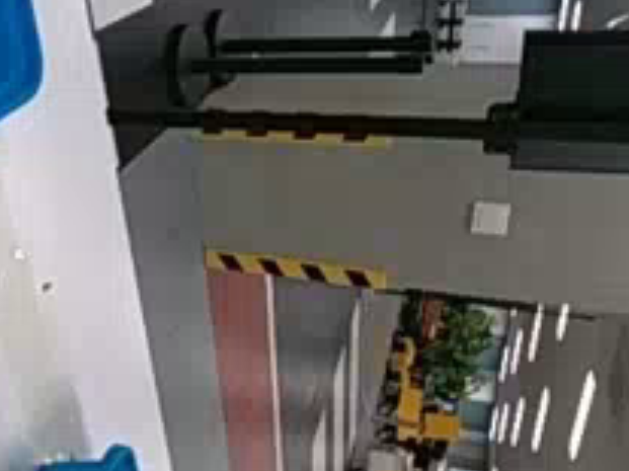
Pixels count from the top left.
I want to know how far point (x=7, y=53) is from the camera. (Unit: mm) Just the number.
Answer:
362
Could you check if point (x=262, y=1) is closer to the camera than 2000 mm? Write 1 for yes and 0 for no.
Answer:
0
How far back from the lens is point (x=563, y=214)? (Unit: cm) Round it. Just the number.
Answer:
244
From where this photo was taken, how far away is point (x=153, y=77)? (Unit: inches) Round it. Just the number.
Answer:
90
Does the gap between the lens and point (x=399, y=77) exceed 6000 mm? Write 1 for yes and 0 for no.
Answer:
0
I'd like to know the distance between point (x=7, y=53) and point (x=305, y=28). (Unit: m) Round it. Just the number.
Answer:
4.09
